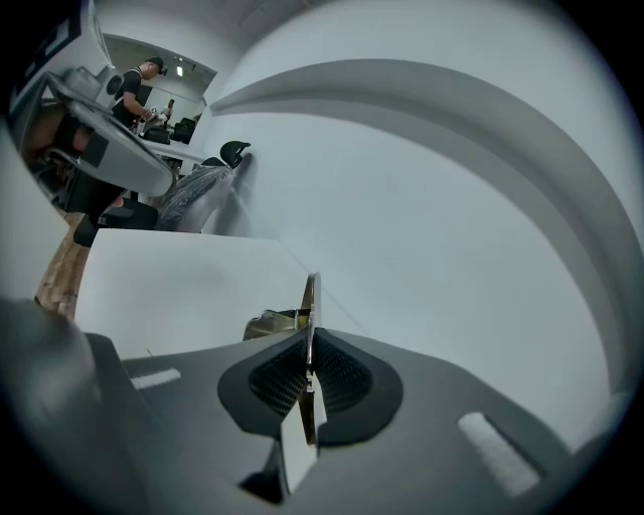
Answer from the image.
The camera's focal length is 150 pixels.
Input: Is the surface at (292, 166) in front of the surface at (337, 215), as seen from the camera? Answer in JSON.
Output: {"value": false}
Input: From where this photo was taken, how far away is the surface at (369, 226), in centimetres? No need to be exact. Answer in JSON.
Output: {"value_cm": 44}
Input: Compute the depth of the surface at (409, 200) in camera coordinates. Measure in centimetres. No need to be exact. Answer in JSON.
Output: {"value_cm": 37}
